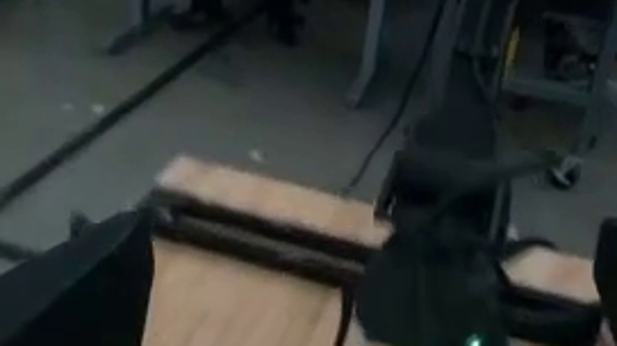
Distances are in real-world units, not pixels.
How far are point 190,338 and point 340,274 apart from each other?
0.623ft

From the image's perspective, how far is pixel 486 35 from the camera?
541 mm

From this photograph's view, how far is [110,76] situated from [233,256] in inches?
103.11

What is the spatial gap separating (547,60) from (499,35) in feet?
9.539

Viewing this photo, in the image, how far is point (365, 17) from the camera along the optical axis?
4.332m

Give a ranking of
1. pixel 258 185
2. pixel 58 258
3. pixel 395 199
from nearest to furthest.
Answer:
pixel 58 258, pixel 395 199, pixel 258 185

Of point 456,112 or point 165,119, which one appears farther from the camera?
point 165,119

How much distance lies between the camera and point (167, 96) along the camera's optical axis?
3196 millimetres

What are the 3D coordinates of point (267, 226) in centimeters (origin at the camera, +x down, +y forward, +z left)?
(6.5, 92.6, 5.0)

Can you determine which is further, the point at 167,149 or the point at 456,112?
the point at 167,149

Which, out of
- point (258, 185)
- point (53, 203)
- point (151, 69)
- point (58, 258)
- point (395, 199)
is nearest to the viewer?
point (58, 258)

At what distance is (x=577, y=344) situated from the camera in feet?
2.598

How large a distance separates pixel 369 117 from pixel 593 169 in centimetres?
94.0

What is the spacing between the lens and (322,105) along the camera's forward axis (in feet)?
10.643

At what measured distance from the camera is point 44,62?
337.4 centimetres

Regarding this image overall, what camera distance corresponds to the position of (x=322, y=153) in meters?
2.891

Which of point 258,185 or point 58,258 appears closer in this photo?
point 58,258

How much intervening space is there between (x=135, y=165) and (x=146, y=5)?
1255 mm

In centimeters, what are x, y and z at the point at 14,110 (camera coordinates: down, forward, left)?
(-25.5, 296.8, 117.7)

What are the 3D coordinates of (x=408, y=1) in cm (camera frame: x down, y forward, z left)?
(-100.5, 423.8, -58.6)

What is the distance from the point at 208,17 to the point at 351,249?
3.163m

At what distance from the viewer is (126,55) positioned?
11.480ft

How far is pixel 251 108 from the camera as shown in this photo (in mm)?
3184
